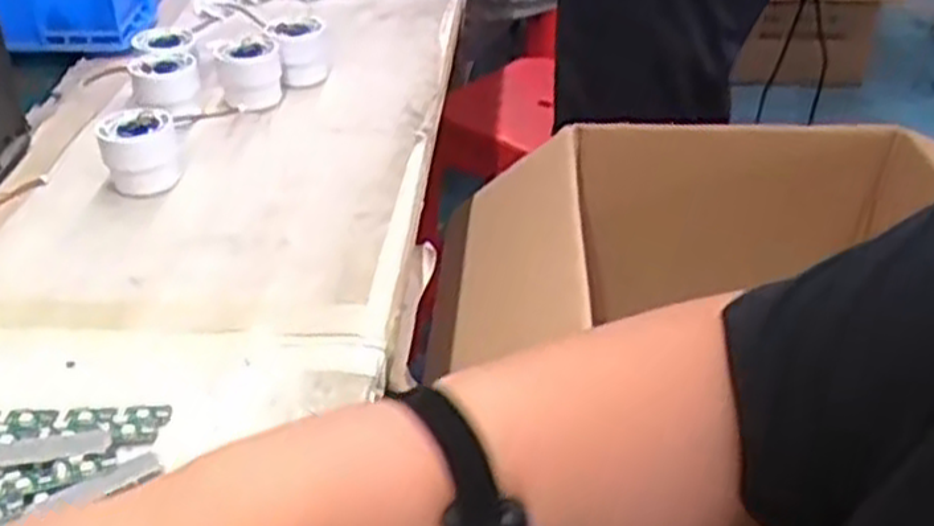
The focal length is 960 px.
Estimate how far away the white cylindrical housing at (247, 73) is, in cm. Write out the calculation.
Edge pixels: (247, 35), (247, 111)
True size: about 6.7 cm
Size in the image = 111 - 35 = 76 px
Depth = focal length * true size / size in the image = 960 * 6.7 / 76 = 84.6 cm
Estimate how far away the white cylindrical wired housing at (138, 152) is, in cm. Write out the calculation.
Edge pixels: (139, 107), (138, 197)
True size: about 6.7 cm
Size in the image = sqrt((139 - 138)^2 + (197 - 107)^2) = 90 px
Depth = focal length * true size / size in the image = 960 * 6.7 / 90 = 71.5 cm
